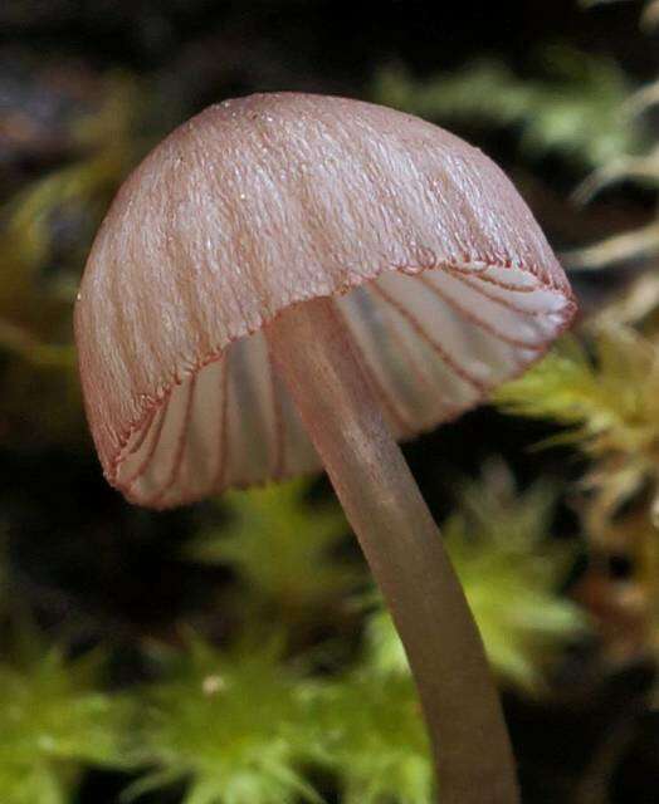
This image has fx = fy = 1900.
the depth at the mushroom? Roughly 47 millimetres.
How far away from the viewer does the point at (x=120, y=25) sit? Roughly 65 millimetres.
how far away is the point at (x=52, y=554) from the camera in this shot Roughly 61 millimetres.
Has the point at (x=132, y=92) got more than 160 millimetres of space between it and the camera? No.
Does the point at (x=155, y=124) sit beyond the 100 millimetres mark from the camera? No.
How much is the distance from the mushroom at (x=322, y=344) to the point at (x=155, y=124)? Roughly 21 millimetres.
